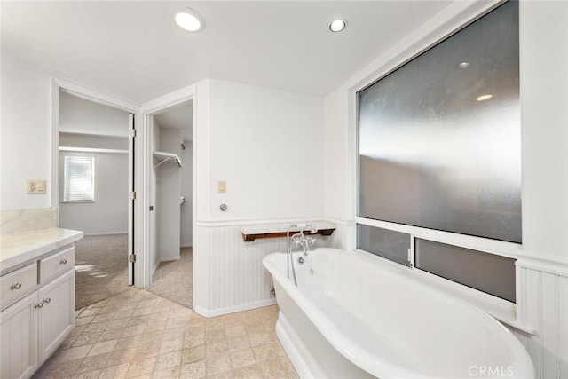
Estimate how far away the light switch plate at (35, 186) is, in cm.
178.6
